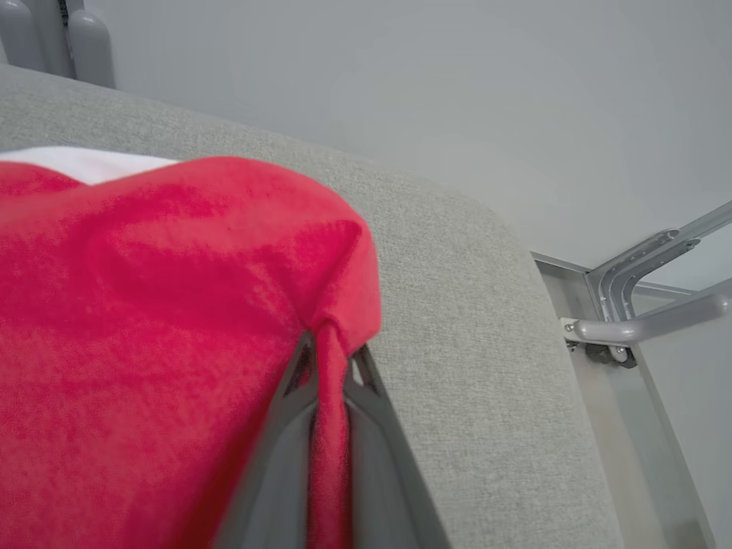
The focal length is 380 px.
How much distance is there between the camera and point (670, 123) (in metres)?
0.554

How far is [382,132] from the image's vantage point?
1.789 feet

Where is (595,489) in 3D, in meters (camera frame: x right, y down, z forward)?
(0.133, 0.124, 0.218)

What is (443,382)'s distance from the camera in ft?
0.636

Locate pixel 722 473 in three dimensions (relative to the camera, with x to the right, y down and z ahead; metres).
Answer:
(0.575, 0.319, 0.611)

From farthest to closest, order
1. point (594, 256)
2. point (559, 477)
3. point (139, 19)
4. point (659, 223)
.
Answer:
point (594, 256)
point (659, 223)
point (139, 19)
point (559, 477)

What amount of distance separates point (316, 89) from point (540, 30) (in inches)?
10.15

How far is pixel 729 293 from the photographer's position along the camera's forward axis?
68.0 cm

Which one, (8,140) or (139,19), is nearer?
(8,140)

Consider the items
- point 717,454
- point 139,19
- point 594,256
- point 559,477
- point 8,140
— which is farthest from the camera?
point 594,256

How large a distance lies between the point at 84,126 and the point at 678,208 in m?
0.868

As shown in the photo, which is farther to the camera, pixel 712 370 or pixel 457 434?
pixel 712 370

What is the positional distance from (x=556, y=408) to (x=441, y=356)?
87 mm

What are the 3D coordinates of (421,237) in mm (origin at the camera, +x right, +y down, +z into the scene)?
(34, -23, 247)

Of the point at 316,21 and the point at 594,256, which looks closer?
the point at 316,21

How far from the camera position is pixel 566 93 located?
0.512 meters

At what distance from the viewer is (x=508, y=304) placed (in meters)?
0.257

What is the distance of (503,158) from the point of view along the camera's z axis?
1.962 feet

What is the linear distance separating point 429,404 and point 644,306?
0.944 meters

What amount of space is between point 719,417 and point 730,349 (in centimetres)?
11.4

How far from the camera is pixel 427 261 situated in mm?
237

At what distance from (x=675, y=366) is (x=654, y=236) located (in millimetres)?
247

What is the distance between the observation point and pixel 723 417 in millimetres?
636
